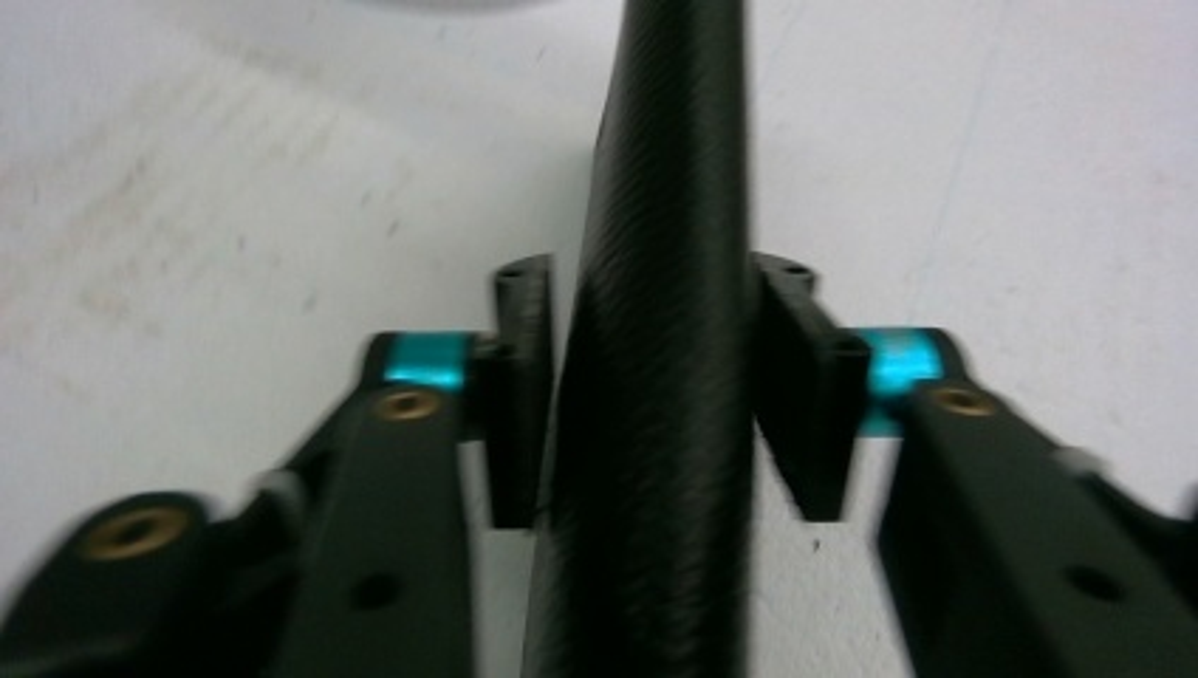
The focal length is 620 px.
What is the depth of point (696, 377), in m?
0.09
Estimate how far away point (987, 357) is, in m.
0.17
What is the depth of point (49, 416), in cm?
15.6
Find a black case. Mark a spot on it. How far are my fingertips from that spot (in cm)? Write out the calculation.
Where the fingertips would meet: at (646, 374), depth ≈ 11.2 cm
Black case: at (665, 351), depth ≈ 8.7 cm
Forward = object depth − fingertip depth = 8.7 − 11.2 = -2.5 cm
Right of the fingertips ≈ 0.1 cm
Down from the fingertips ≈ -0.5 cm
Total distance = √(forward² + right² + down²) = √((-2.5)² + 0.1² + (-0.5)²) = 2.6 cm
